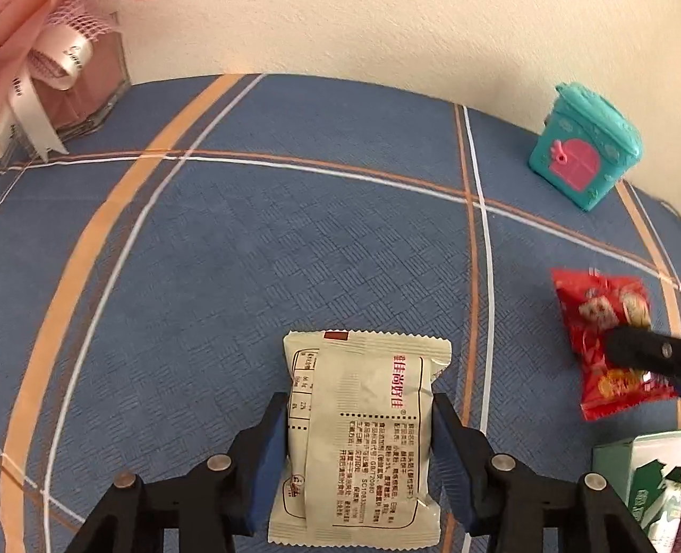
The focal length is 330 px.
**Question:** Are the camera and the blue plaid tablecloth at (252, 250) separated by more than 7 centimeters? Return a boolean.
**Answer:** true

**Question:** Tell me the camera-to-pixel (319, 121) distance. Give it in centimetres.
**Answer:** 23.0 centimeters

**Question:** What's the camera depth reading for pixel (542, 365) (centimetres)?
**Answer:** 13.9 centimeters

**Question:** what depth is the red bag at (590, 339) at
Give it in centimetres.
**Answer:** 12.5 centimeters

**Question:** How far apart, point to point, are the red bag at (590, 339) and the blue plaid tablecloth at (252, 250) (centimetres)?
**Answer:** 17.8 centimeters

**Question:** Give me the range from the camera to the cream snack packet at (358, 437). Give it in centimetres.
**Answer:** 9.4 centimeters

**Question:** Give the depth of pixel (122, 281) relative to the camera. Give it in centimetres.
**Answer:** 14.8 centimeters

